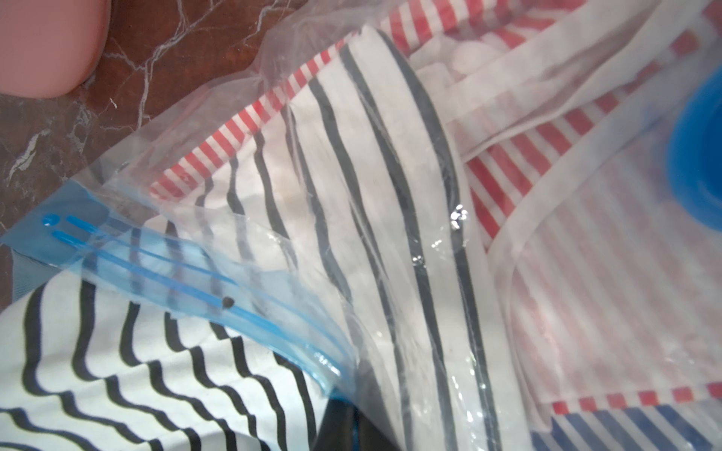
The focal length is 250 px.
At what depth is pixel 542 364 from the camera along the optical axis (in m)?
0.11

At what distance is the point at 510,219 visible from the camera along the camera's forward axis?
0.361 feet

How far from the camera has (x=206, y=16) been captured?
18.8 cm

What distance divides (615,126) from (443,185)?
0.06 meters

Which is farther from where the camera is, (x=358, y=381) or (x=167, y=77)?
(x=167, y=77)

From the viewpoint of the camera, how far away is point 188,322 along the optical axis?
117 mm

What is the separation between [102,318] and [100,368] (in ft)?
0.07

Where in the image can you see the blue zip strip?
(175, 285)

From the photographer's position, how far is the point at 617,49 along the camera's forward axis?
93mm

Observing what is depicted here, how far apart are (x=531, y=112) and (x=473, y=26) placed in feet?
0.14

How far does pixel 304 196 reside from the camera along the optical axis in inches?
4.74

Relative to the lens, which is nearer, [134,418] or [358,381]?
[358,381]

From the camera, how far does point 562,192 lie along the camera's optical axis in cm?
10.3

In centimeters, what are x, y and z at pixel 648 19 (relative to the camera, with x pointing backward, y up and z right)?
(-9.1, 6.9, 10.6)

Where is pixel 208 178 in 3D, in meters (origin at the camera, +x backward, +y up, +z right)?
(-0.134, 0.024, -0.077)

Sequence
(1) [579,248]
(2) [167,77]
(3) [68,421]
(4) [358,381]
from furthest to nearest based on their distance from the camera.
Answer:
(2) [167,77], (3) [68,421], (1) [579,248], (4) [358,381]

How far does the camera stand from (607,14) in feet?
0.31

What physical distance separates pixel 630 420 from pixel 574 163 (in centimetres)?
9.9
